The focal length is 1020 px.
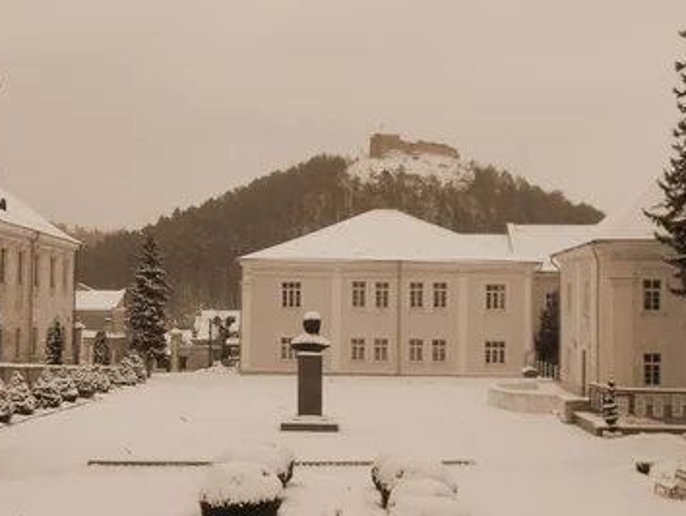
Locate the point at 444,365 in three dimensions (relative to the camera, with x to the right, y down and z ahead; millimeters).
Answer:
(5361, 5706, 55366)

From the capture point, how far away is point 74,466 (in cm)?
2273

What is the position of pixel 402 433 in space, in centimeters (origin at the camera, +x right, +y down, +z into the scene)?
(165, 497, 2948)

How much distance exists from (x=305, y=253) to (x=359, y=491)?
3648 cm

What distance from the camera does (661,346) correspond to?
3951cm

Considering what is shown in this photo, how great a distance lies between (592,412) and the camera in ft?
110

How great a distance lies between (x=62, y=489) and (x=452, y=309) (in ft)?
124

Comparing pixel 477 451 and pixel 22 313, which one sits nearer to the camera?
pixel 477 451

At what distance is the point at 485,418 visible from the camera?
114 ft

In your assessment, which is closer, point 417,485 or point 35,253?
point 417,485

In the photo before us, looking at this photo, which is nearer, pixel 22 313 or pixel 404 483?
pixel 404 483

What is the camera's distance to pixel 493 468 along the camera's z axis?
23.8 meters

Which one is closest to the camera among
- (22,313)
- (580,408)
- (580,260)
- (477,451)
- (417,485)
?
(417,485)

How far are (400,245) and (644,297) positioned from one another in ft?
63.0

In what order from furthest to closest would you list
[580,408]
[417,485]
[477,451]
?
[580,408] > [477,451] > [417,485]

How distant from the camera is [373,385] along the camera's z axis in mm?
48191

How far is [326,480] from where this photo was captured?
69.3ft

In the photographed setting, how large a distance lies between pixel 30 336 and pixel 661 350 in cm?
3045

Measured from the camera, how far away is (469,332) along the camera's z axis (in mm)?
55469

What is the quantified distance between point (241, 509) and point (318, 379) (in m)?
14.2

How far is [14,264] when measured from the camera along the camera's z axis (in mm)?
49054

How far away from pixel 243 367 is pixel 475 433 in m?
26.0

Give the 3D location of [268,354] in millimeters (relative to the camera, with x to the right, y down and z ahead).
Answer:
(-3995, 5107, 54479)
